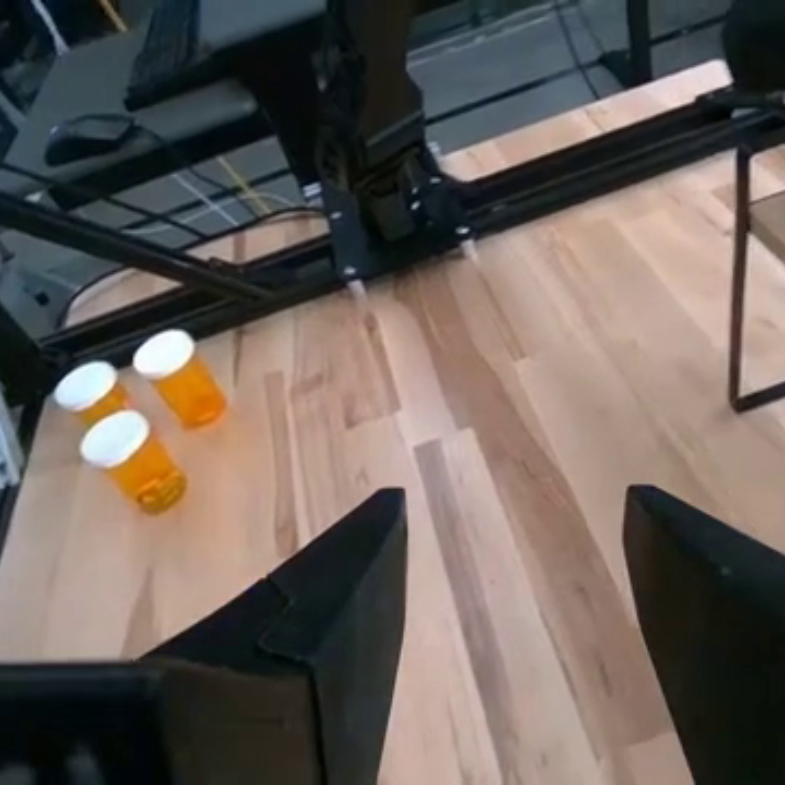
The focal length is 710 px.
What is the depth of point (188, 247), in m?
0.768
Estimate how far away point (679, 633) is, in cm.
8.6
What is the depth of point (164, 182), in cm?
89.8
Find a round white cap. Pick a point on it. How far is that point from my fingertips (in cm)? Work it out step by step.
Where the fingertips would meet: at (532, 514), depth ≈ 10.9 cm
Round white cap: at (114, 437), depth ≈ 47.6 cm
Ahead = object depth − fingertip depth = 47.6 − 10.9 = 36.7 cm
Right of the fingertips ≈ -24.5 cm
Down from the fingertips ≈ 1.1 cm
Distance = √(ahead² + right² + down²) = √(36.7² + (-24.5)² + 1.1²) = 44.1 cm
